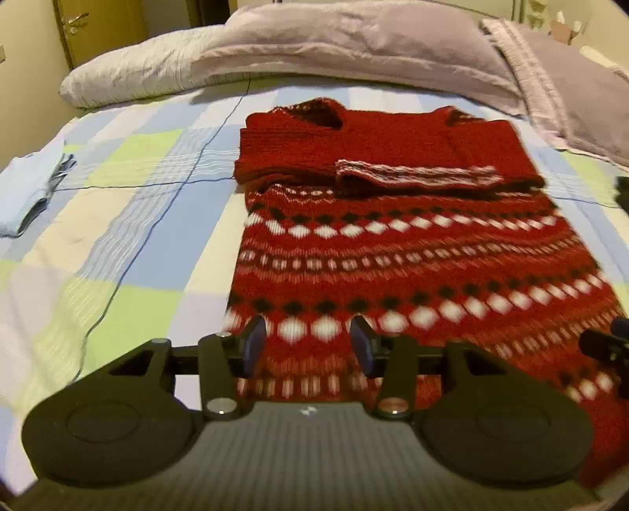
Input: between the white pillow at (x=130, y=79) and the red knitted sweater at (x=393, y=252) which is further from camera
Output: white pillow
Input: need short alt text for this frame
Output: Red patterned sweater on a bed, seen over a black gripper
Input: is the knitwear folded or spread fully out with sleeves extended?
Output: It's folded, with no sleeves stretched out to the sides.
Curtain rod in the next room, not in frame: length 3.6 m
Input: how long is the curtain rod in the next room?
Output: 3.6 m
Input: Answer this for the image: point (x=405, y=215) closer to the camera than point (x=164, y=91)?
Output: Yes
Input: Find the distance between point (x=424, y=447) and the camera. Measure in mm. Digits only.
Output: 47
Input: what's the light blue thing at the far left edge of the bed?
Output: a folded light blue cloth
